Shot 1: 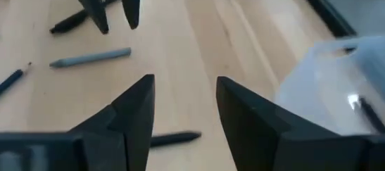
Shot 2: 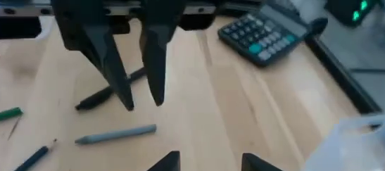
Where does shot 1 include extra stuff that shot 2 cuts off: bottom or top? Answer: bottom
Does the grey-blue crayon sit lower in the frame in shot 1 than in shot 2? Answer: no
